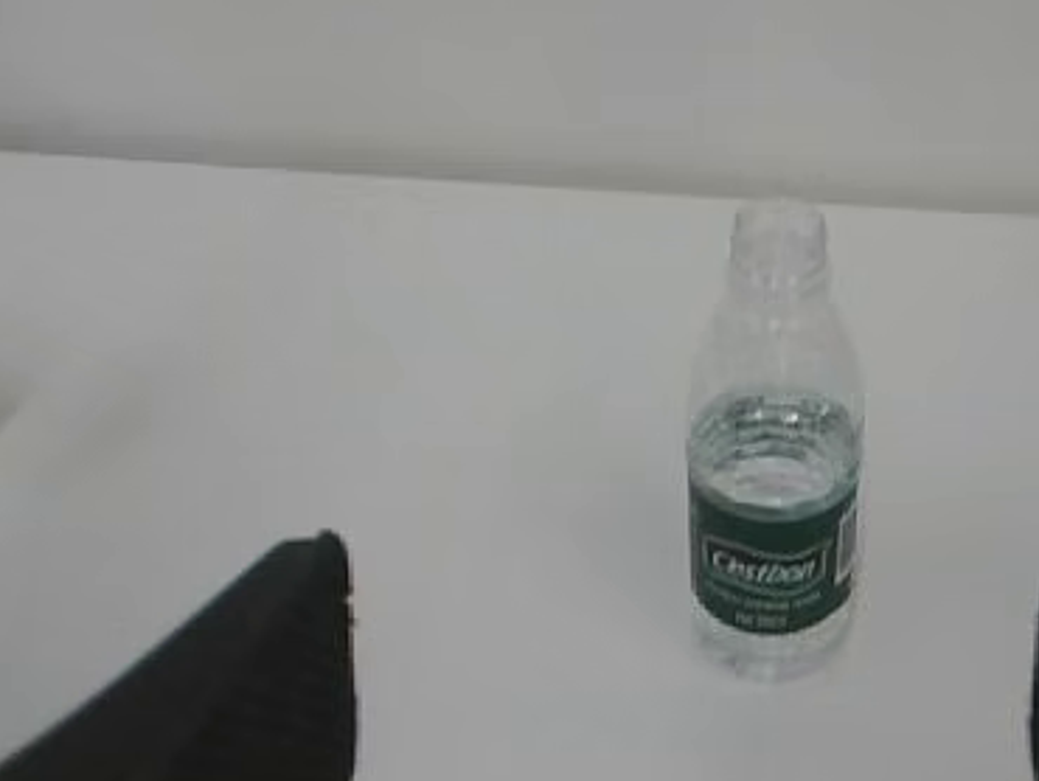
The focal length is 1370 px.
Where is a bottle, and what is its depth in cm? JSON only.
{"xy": [776, 439], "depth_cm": 44.3}
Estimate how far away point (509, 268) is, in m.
0.721
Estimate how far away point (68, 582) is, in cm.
54.5
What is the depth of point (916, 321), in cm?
67.5
